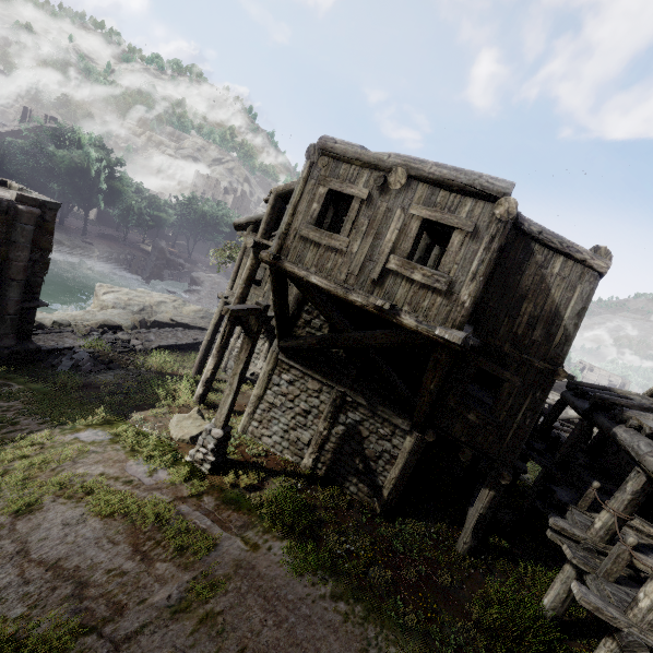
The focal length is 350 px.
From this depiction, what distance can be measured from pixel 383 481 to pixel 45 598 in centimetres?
734

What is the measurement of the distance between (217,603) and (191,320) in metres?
22.4

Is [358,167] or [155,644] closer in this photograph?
[155,644]

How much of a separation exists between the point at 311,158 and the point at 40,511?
9.06 m

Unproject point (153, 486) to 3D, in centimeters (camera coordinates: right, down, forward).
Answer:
(-390, 361, 793)

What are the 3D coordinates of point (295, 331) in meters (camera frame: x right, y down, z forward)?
(-0.96, 0.15, 10.94)

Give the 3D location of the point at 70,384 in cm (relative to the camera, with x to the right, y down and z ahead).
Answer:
(-883, 201, 1219)

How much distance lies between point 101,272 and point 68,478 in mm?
40346

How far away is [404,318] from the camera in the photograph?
725cm

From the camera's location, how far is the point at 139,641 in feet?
16.5

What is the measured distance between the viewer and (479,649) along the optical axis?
671cm

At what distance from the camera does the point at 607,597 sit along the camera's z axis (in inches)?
227

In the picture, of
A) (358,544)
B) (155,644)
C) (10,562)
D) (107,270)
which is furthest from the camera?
(107,270)

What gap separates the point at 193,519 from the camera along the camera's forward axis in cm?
736

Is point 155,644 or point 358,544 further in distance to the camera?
point 358,544

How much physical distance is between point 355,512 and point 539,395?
5.66 metres

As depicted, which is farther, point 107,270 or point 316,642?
point 107,270

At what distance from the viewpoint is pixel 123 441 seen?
29.9 ft

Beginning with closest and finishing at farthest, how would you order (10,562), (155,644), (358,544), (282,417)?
1. (155,644)
2. (10,562)
3. (358,544)
4. (282,417)

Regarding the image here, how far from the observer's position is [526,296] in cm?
842

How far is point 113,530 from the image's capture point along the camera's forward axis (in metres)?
6.63

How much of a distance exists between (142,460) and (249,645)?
197 inches

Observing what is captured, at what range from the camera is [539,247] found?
842cm
